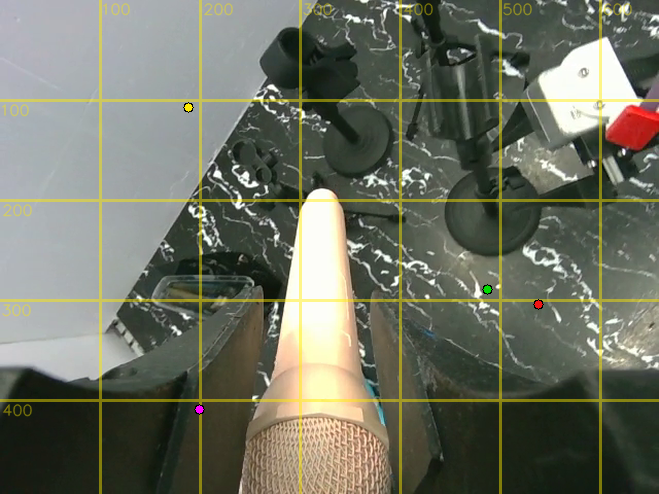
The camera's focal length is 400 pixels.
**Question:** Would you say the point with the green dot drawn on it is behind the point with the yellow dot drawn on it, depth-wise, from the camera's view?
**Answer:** no

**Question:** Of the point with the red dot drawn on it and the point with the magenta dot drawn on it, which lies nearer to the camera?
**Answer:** the point with the magenta dot drawn on it

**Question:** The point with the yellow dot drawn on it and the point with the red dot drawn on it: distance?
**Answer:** 57.8 cm

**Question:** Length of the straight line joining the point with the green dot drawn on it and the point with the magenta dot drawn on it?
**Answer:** 50.3 cm

